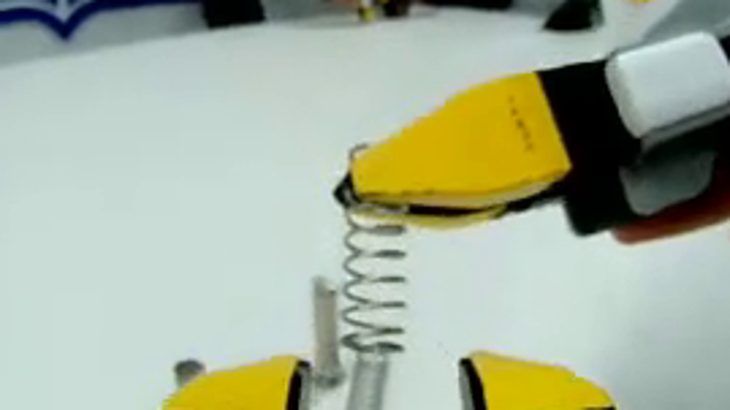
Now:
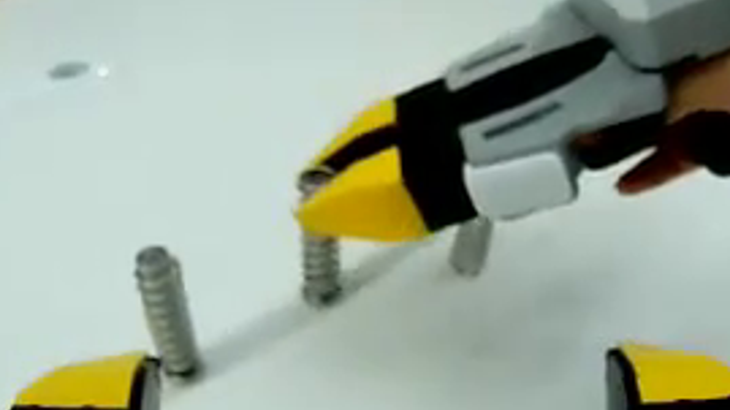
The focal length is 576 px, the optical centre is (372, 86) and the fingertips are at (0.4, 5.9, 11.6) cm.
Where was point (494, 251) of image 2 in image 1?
[389, 401]
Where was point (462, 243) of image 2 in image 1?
[356, 400]
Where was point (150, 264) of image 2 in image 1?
out of view
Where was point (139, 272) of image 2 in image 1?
out of view
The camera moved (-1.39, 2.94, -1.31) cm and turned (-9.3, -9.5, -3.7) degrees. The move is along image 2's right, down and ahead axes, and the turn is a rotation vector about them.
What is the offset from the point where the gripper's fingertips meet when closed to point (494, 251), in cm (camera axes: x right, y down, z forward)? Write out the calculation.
Same point in image 1: (389, 401)
Lens distortion: too large to triangulate
Depth by eye ≈ 26.2 cm
Right of the camera ≈ 5.8 cm
Down from the camera ≈ 7.8 cm
Offset = (right, down, depth) − fingertips = (5.8, 7.8, 26.2) − (0.4, 5.9, 11.6) = (5.4, 1.9, 14.6) cm
Would the fingertips close on that exact spot? no
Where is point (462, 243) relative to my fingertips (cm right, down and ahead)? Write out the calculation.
Same point in image 1: (356, 400)
Lens distortion: too large to triangulate
Depth by eye ≈ 25.3 cm
Right of the camera ≈ 4.1 cm
Down from the camera ≈ 7.1 cm
Offset = (right, down, depth) − fingertips = (4.1, 7.1, 25.3) − (0.4, 5.9, 11.6) = (3.7, 1.2, 13.7) cm
Would the fingertips close on that exact spot? no
